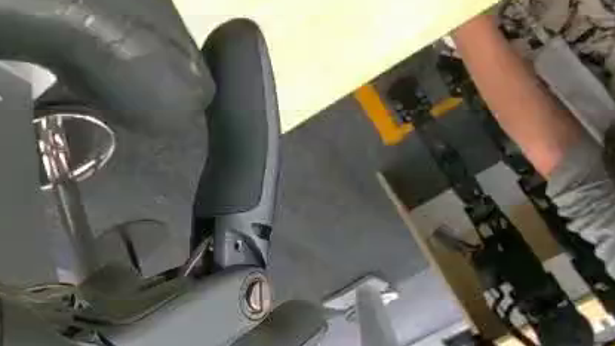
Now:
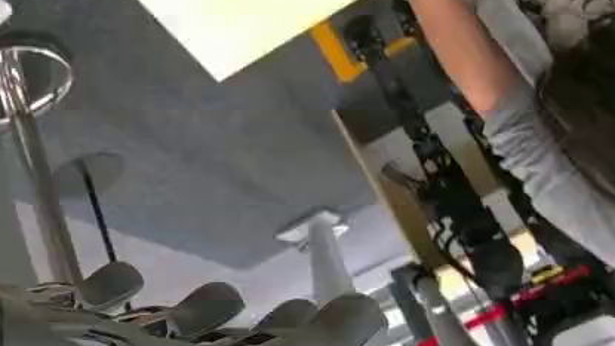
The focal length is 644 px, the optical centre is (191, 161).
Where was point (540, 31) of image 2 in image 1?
[604, 85]
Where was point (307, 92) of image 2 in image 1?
[351, 155]
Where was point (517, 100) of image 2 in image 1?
[583, 158]
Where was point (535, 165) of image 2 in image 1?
[608, 227]
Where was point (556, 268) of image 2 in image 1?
out of view
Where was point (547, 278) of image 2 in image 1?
out of view
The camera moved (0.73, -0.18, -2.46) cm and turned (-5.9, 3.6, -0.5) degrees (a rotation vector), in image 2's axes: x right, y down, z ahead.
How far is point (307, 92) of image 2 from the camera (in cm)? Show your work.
Match in image 1: (351, 155)
Lens distortion: small
With the camera's turn undone = (351, 155) rotated by (5.9, -3.6, 0.5) degrees = (310, 90)
Shift in x = 310 - 307 = 3 px, too small to triangulate
Depth ~ 220.0 cm
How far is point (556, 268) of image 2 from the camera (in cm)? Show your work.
Match in image 1: out of view, so can't triangulate
Depth ~ 163.0 cm
